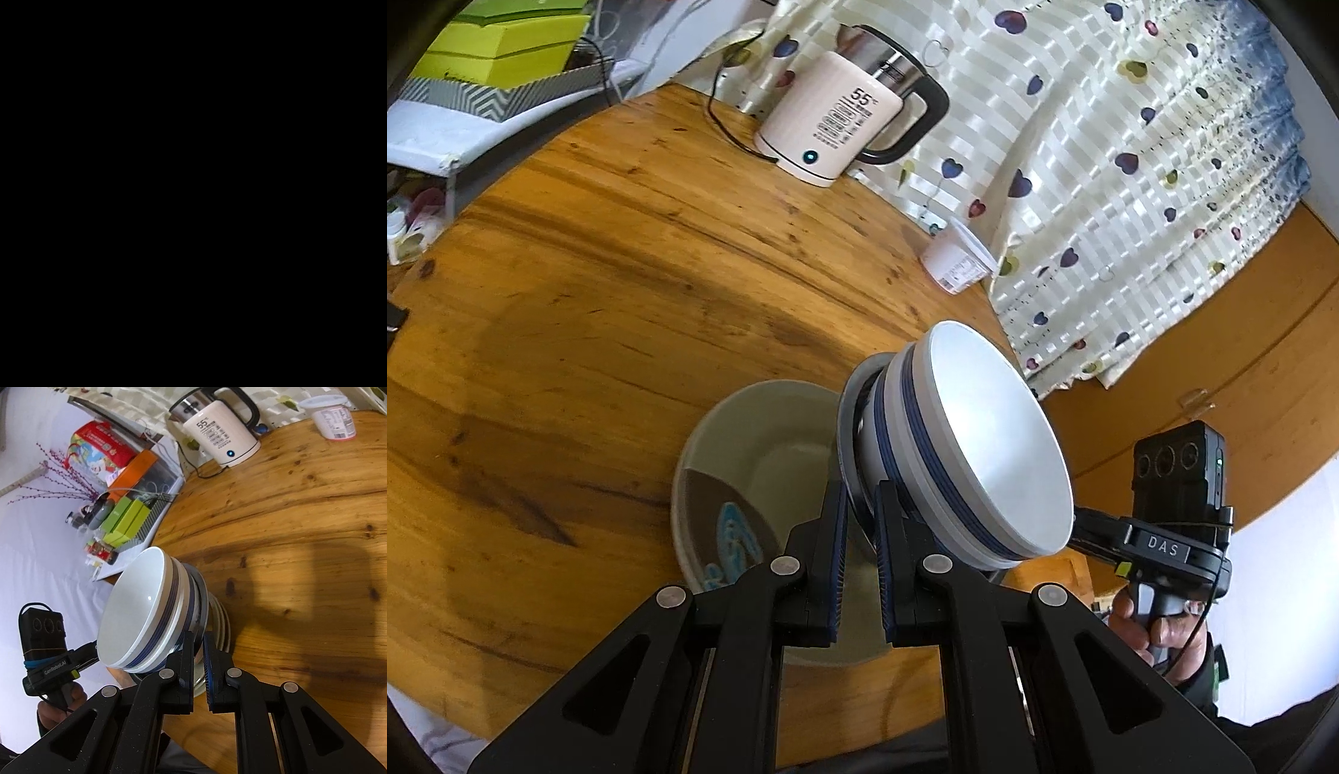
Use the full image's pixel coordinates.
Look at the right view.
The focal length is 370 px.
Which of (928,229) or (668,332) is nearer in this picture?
(668,332)

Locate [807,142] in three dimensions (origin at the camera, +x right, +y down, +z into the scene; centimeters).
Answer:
(-7.2, -32.3, 41.0)

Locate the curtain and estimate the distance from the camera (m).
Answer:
(1133, 174), 0.577 m

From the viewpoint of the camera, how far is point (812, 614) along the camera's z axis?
67 millimetres

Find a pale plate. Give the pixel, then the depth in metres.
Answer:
[747, 451], 0.163 metres

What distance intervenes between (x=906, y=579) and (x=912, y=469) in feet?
0.154

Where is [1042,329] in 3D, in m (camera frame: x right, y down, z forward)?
(0.571, -0.185, 1.079)

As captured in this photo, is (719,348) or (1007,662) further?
(719,348)

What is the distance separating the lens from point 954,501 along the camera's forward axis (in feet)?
0.387

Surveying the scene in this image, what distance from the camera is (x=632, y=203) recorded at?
0.736 feet

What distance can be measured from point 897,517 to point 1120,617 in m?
0.211

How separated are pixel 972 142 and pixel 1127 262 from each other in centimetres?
60.3

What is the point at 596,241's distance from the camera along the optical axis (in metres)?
0.187

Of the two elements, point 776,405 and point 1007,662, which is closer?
point 1007,662

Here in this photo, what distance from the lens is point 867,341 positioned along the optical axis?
33.6 cm

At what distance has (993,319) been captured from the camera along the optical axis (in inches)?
27.72

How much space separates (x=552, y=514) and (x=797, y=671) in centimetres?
13.6

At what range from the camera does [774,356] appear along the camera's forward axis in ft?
0.814

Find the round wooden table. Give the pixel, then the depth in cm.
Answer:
(591, 295), 16.9 cm

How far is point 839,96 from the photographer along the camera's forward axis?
1.185ft
